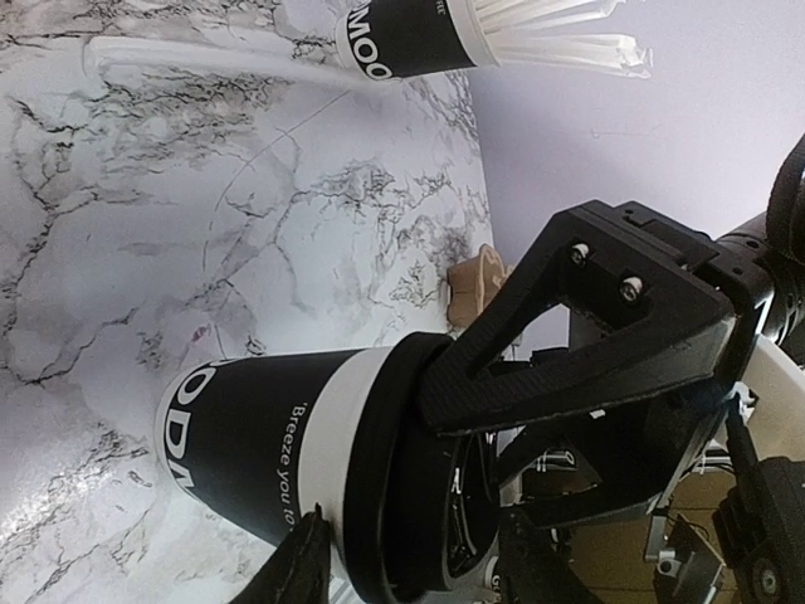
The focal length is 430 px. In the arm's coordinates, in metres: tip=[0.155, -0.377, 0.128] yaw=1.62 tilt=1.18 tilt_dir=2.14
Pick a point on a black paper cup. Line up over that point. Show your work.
Black paper cup: at (386, 38)
Going straight down, the gripper lands at: (243, 486)
Error right in the image ≈ 0.128 m
Error up in the image ≈ 0.251 m
Image right, in the arm's axes = (cos(yaw), sin(yaw)) = (cos(1.62), sin(1.62)) = (-0.049, 0.999)
Image up, in the arm's axes = (-sin(yaw), cos(yaw)) = (-0.999, -0.049)
Move = error right × image right + error up × image up = 0.128 × (-0.049, 0.999) + 0.251 × (-0.999, -0.049) = (-0.257, 0.116) m
Goal = tip + move = (0.155, -0.377) + (-0.257, 0.116) = (-0.102, -0.261) m
Length of the move = √((-0.257)² + 0.116²) = 0.282 m
Lined up before the move (within 0.02 m)? 0.282 ≥ 0.02, so no
